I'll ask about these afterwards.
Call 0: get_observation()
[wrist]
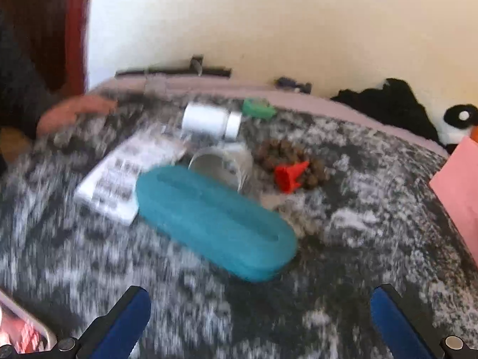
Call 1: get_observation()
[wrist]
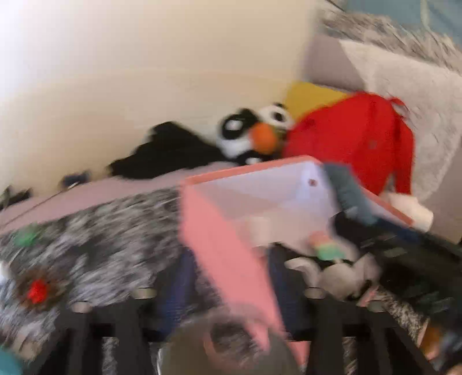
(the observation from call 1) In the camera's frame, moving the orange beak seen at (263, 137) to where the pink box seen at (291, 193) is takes 4.8 centimetres to the right, 17.5 centimetres down and 12.0 centimetres back.
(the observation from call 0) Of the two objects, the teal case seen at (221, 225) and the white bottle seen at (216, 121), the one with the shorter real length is the white bottle.
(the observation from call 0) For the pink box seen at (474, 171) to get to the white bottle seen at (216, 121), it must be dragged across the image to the left.
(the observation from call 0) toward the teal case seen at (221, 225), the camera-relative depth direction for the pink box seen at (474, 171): closer
